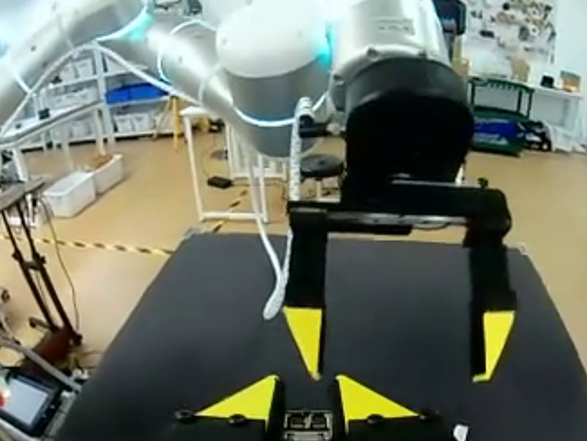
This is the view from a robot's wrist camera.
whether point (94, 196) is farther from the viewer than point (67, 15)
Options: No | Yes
Yes
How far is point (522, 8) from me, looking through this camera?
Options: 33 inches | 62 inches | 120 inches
120 inches
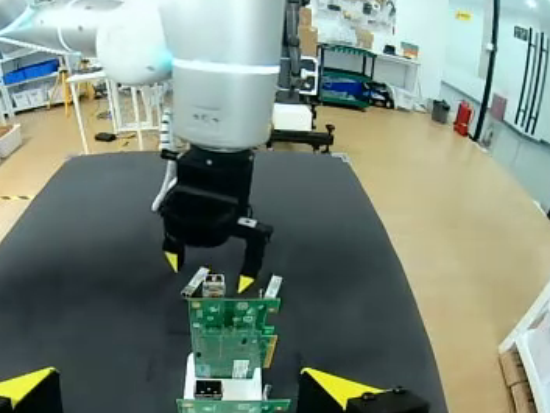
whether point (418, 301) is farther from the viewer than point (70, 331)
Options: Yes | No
Yes
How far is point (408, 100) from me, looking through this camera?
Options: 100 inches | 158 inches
158 inches
